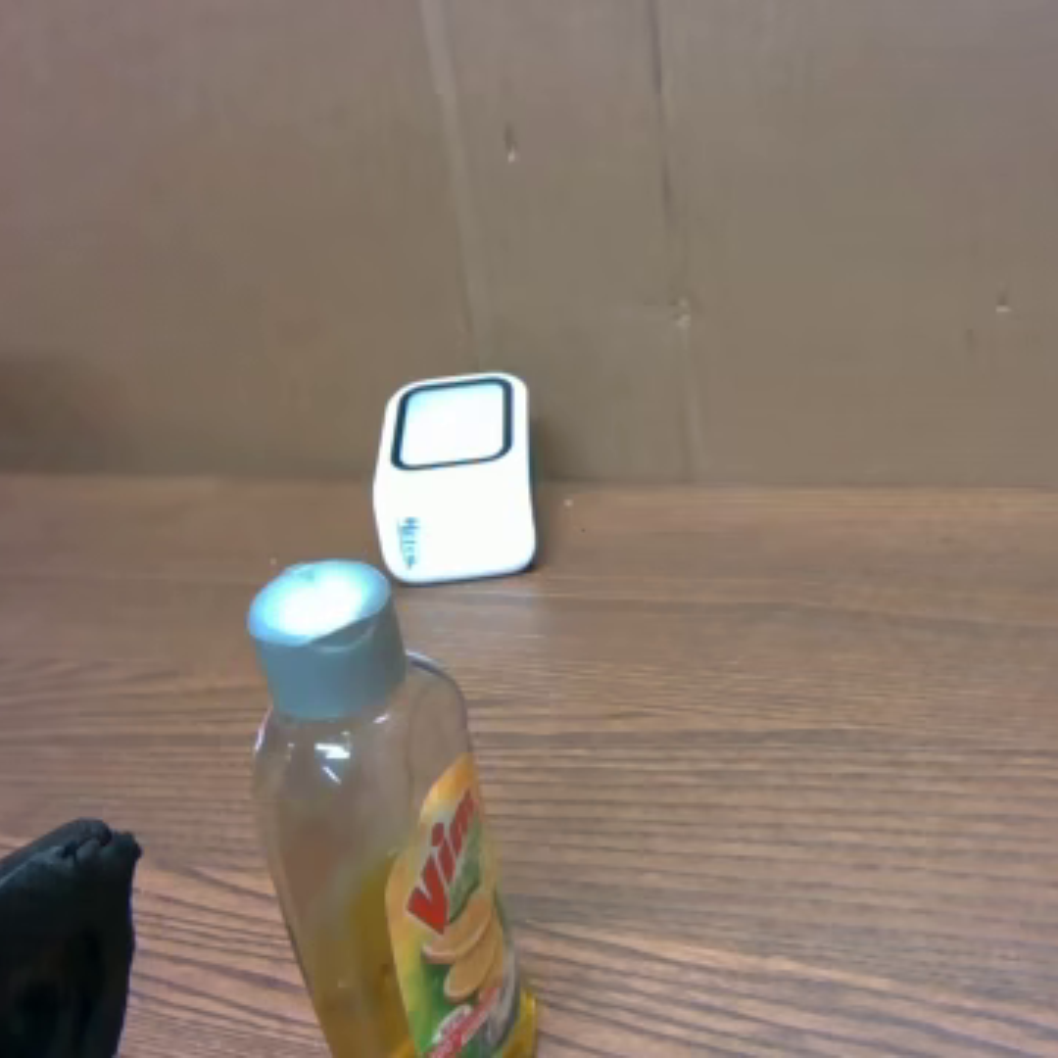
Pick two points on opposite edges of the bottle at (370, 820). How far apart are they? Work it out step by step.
True size ≈ 5.0 cm
Opposite edges: (267, 846), (481, 794)
Size in the image = √((481 - 267)² + (846 - 794)²) = 220 px
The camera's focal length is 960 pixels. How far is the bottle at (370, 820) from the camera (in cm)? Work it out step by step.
Depth = focal length × true size / size in the image = 960 × 5.0 / 220 = 21.8 cm
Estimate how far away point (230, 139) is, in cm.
65.1
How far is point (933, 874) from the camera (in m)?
0.327
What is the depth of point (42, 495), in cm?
76.8
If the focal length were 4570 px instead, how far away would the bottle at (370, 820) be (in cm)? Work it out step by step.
Depth = focal length × true size / size in the image = 4570 × 5.0 / 220 = 103.9 cm
